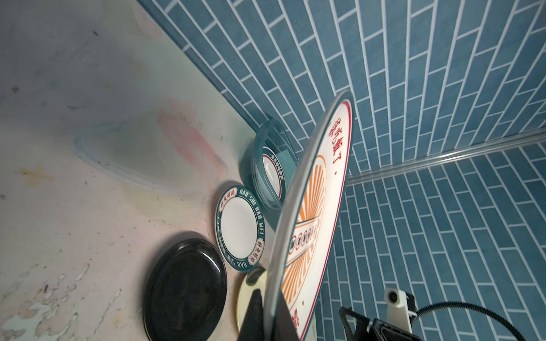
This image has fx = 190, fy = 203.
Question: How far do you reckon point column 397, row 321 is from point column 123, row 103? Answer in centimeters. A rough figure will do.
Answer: 58

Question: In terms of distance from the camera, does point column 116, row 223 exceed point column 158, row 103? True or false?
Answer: false

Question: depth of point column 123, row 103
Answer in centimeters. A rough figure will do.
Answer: 28

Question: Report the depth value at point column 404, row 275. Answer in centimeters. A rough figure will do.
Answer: 70

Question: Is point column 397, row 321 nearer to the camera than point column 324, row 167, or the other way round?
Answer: point column 324, row 167

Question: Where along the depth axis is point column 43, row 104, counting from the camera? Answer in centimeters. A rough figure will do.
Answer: 21

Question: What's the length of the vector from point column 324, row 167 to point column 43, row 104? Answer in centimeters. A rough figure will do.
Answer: 30

